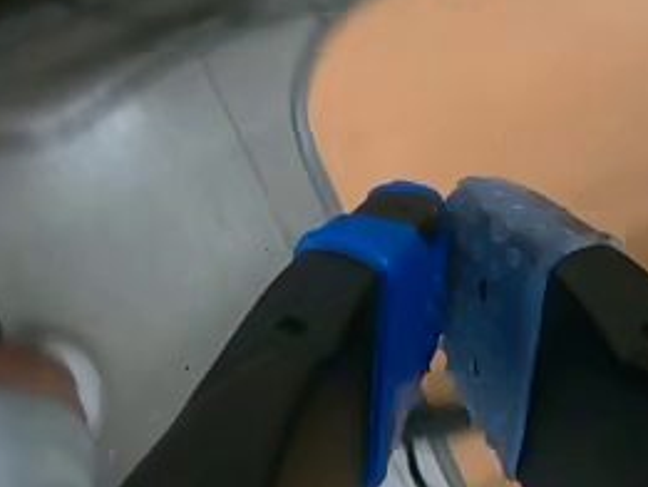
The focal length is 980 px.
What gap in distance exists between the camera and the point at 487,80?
405mm

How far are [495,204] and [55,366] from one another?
70.1cm

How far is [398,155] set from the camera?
1.366 feet

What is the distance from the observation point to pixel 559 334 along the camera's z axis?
0.335ft

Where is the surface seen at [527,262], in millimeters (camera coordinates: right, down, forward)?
(23, 2, 108)

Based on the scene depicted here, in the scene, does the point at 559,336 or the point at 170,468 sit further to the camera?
the point at 559,336

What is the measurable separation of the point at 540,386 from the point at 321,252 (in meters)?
0.029

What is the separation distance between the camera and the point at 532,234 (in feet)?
0.363

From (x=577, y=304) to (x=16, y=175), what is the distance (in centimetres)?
118.7

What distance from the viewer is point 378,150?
0.417m

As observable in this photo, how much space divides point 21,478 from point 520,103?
1.606 ft

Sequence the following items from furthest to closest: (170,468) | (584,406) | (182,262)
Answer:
(182,262) > (584,406) > (170,468)

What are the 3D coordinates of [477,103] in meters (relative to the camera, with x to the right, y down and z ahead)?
(0.065, -0.059, 0.408)

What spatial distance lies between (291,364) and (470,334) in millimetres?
46

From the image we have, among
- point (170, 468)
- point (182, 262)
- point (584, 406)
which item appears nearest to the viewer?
point (170, 468)

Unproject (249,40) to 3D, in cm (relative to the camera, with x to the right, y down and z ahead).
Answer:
(-8.7, -24.0, 115.0)

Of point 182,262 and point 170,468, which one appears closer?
point 170,468

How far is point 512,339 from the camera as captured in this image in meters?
0.114

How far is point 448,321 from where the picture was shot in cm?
13.5

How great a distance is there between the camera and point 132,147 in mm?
1189

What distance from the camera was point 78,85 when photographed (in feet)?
3.863

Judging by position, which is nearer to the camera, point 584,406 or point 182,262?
point 584,406

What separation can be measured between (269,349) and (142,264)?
3.780ft
